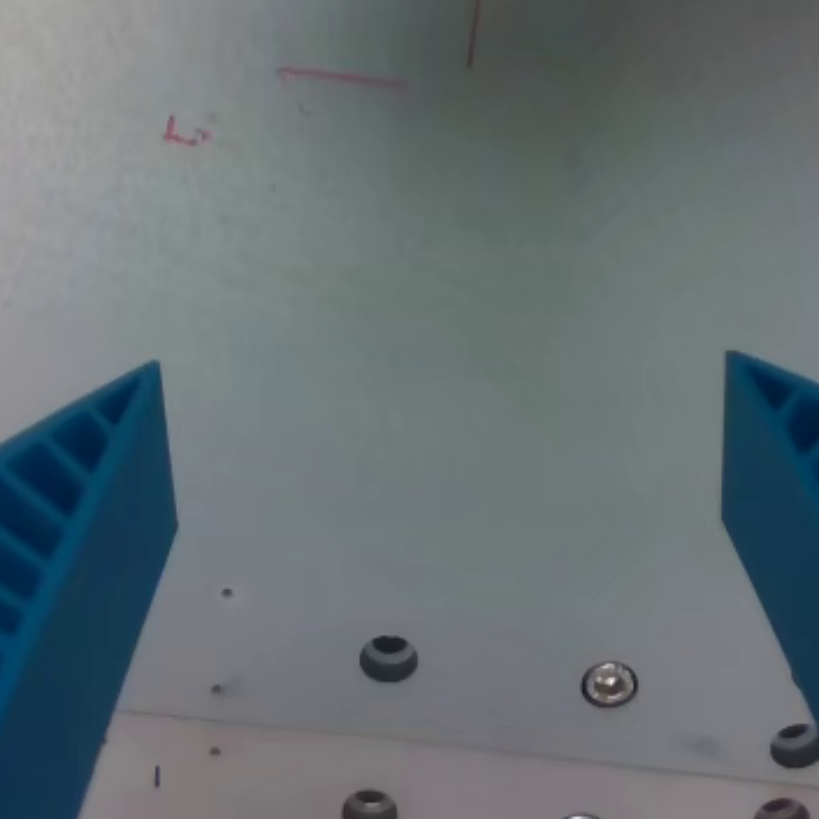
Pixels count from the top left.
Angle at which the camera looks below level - 63°
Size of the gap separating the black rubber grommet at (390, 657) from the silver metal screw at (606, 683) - 2.1 in
